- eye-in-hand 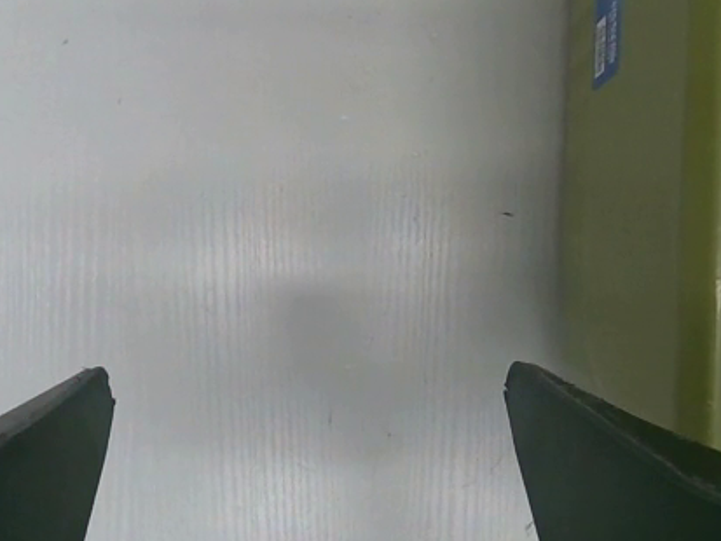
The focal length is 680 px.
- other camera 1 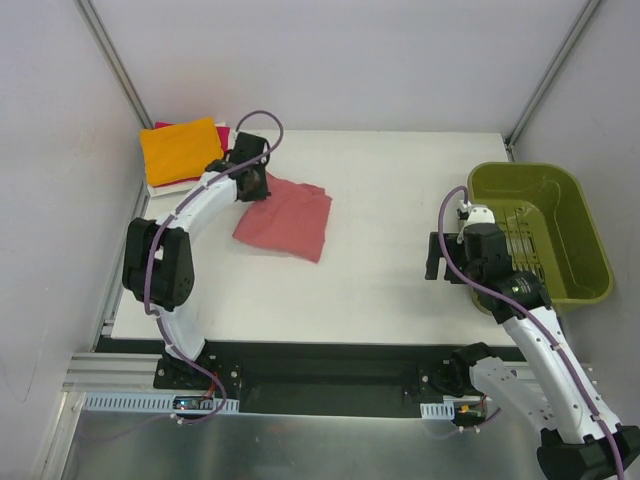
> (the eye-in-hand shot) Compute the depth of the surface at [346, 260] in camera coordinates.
Roughly 12.1 in.
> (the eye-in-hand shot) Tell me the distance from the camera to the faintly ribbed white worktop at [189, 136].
Somewhere near 12.0 in.
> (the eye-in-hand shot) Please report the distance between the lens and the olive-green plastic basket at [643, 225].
Roughly 7.0 in.
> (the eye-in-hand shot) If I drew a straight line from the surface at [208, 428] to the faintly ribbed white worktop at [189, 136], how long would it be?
Roughly 5.2 in in a straight line.
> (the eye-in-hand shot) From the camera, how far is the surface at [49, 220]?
The depth is 11.9 in.
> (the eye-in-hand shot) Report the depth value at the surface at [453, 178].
It's about 12.1 in away.
